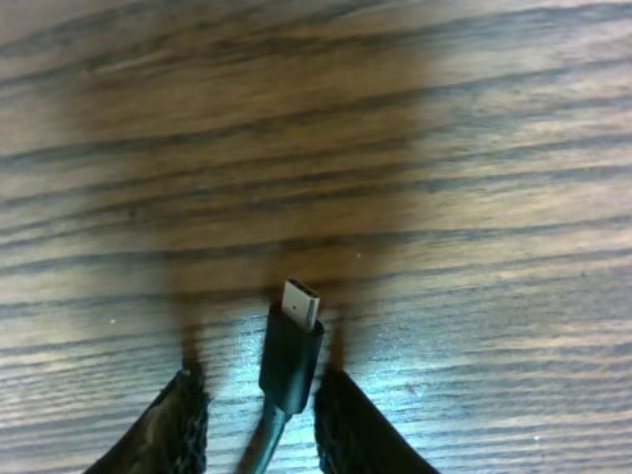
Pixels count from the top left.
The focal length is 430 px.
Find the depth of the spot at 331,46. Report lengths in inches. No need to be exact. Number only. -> 3
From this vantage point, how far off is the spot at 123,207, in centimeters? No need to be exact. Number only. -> 8
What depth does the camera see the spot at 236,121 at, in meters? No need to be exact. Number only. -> 0.07
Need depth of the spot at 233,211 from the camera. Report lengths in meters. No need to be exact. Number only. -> 0.08
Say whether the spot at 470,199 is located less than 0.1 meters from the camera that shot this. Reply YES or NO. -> YES
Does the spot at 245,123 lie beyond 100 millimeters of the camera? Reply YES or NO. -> NO
